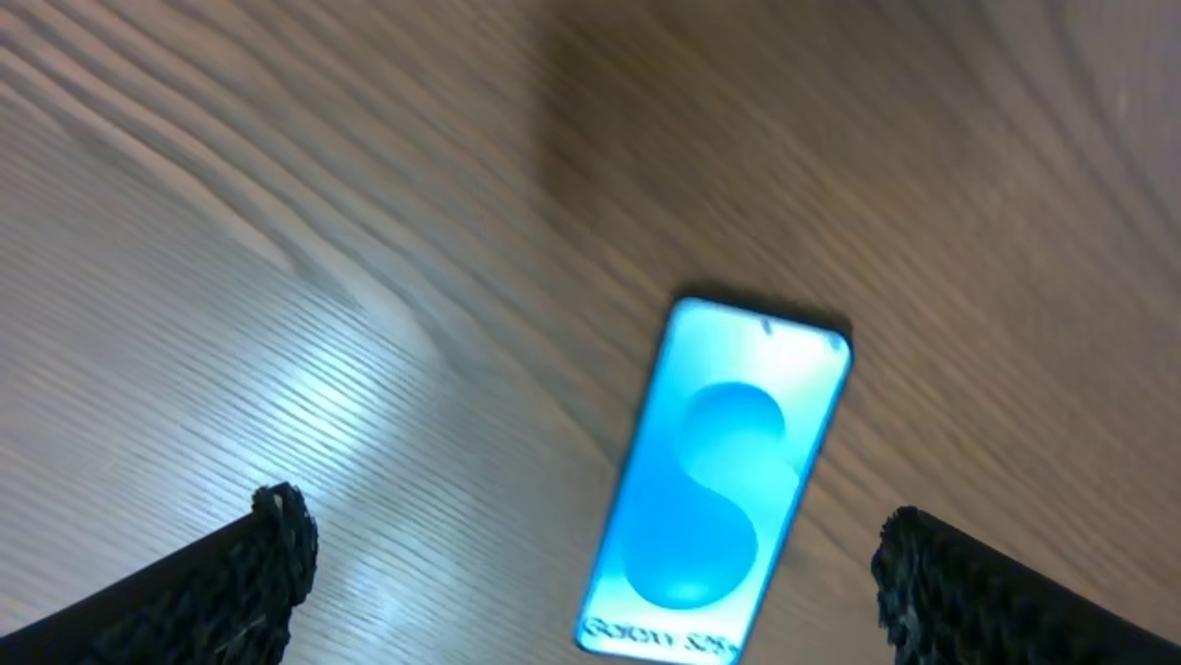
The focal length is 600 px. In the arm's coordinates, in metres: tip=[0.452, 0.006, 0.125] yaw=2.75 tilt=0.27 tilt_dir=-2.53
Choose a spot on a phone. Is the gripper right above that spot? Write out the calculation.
Phone: at (687, 527)
Where the gripper would land: (539, 344)
Error right in the image ≈ 0.057 m
Error up in the image ≈ -0.074 m
Image right, in the arm's axes = (cos(yaw), sin(yaw)) = (cos(2.75), sin(2.75)) = (-0.924, 0.382)
Image up, in the arm's axes = (-sin(yaw), cos(yaw)) = (-0.382, -0.924)
Move = error right · image right + error up · image up = 0.057 · (-0.924, 0.382) + (-0.074) · (-0.382, -0.924) = (-0.024, 0.090) m
Goal = tip + move = (0.452, 0.006) + (-0.024, 0.090) = (0.428, 0.096) m
Length of the move = √((-0.024)² + 0.090²) = 0.093 m
Lined up (within 0.02 m)? 0.093 ≥ 0.02, so no
